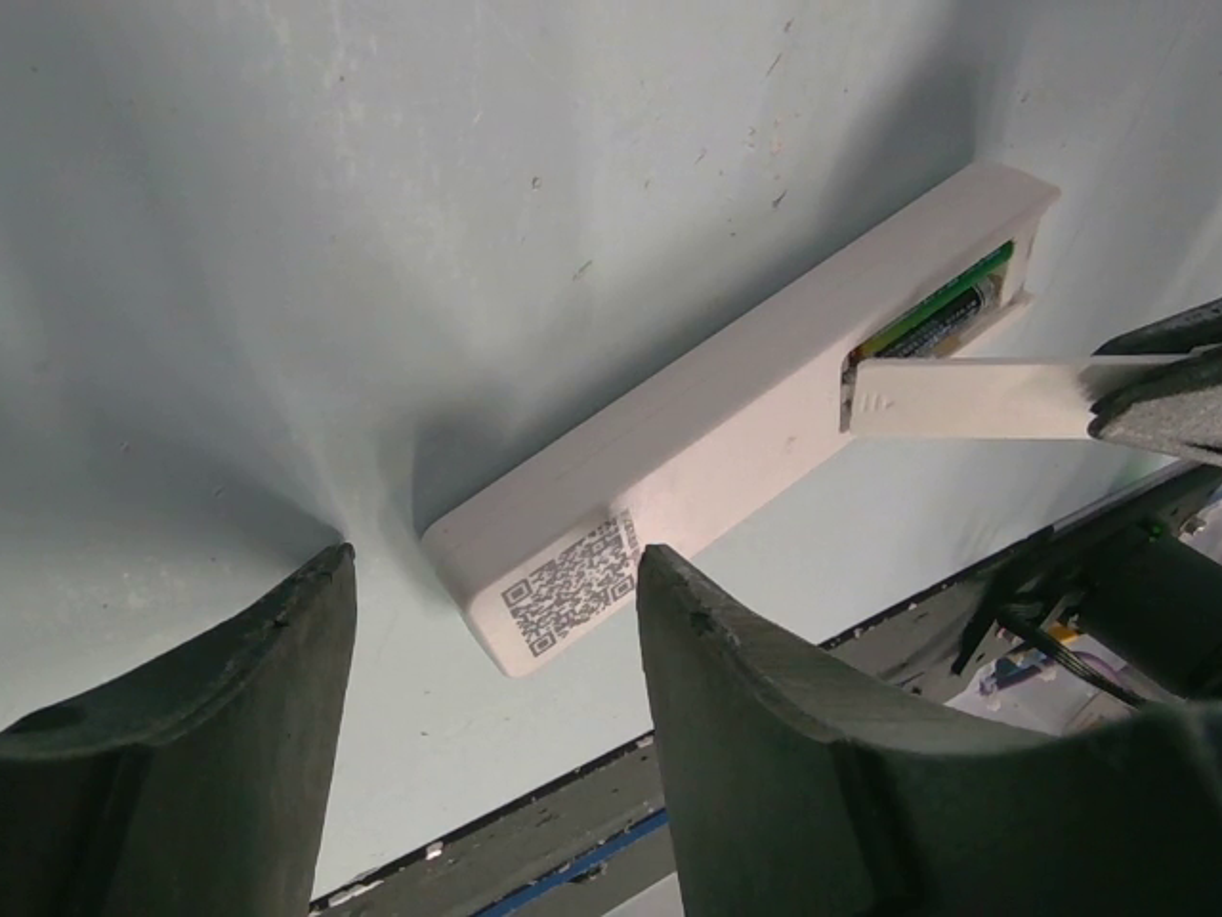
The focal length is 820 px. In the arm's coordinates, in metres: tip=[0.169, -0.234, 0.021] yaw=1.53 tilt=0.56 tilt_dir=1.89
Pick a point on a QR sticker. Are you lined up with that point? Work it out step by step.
QR sticker: pixel (579, 583)
Where the gripper would land: (495, 564)
Offset right in the picture ≈ 0.014 m
Offset up in the picture ≈ -0.007 m
Picture right, in the arm's axes = (cos(yaw), sin(yaw)) = (cos(1.53), sin(1.53)) = (0.041, 0.999)
Picture up, in the arm's axes = (-sin(yaw), cos(yaw)) = (-0.999, 0.041)
Move = offset right × picture right + offset up × picture up = 0.014 × (0.041, 0.999) + (-0.007) × (-0.999, 0.041) = (0.008, 0.014) m
Target = tip + move = (0.169, -0.234) + (0.008, 0.014) = (0.177, -0.220) m
Distance to move = √(0.008² + 0.014²) = 0.016 m
Lined up (within 0.02 m)? 0.016 < 0.02, so yes
